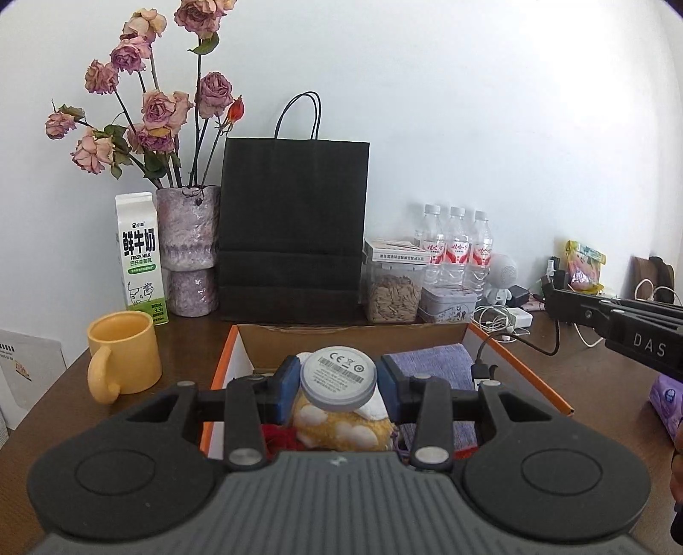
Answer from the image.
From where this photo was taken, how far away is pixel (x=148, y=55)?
Looks like 30.0 cm.
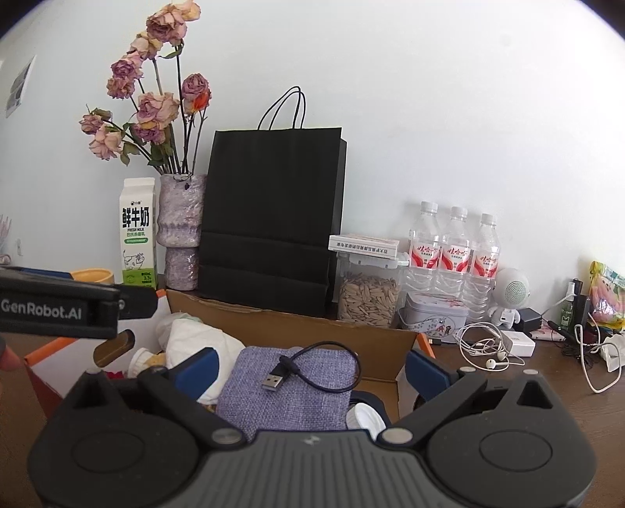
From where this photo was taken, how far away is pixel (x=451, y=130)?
Looks like 47.6 cm.
